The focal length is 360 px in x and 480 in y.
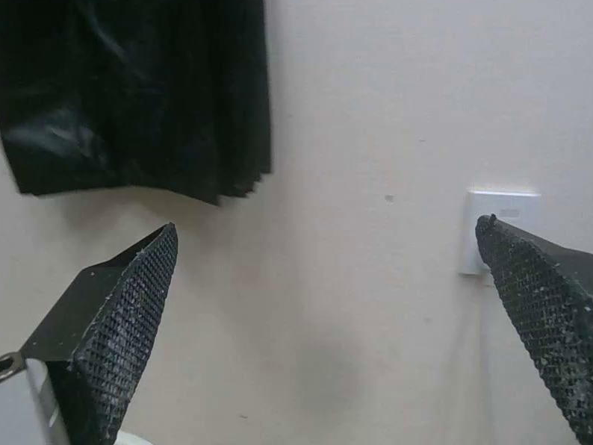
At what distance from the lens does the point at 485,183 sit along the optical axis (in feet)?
1.532

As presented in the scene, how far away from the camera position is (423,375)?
1.761 feet

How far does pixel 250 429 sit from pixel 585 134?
1.831 ft

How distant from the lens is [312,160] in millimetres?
476

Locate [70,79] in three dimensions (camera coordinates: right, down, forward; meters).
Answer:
(-0.261, -0.124, 0.415)

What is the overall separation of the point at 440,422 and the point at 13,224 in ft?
2.199

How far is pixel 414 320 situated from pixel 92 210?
473 mm

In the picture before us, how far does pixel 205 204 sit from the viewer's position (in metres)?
0.500

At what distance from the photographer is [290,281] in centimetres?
51.9

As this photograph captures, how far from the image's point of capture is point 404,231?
490 millimetres

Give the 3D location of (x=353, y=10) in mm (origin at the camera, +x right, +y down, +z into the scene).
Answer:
(68, -188, 429)

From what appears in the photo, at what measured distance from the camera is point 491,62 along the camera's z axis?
1.423 ft

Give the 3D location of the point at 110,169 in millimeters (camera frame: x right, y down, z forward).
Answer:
(-231, -49, 447)

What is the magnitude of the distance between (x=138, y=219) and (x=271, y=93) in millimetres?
231

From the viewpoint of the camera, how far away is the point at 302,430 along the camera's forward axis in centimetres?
56.8

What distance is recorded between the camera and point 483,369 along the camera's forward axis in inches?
20.76

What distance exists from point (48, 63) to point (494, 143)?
53.5cm

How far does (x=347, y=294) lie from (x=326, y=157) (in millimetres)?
151
